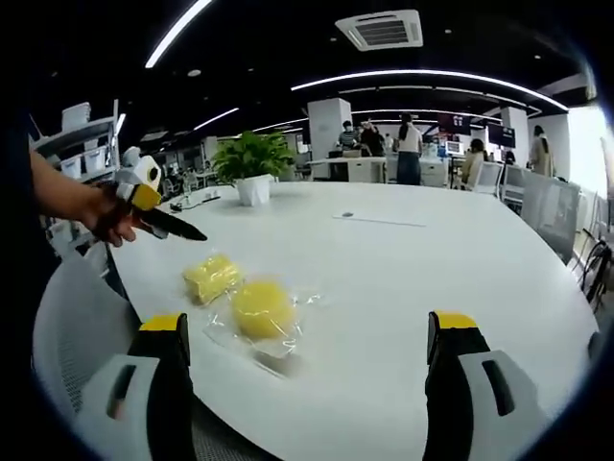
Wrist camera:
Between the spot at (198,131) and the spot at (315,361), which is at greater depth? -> The spot at (198,131)
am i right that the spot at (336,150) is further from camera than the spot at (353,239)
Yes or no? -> Yes
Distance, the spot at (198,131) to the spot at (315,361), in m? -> 7.02 m
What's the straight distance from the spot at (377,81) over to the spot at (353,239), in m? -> 5.06 m
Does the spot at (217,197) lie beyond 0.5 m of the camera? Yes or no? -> Yes
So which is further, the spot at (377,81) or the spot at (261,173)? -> The spot at (377,81)
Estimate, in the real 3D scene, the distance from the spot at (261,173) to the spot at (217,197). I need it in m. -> 0.55 m
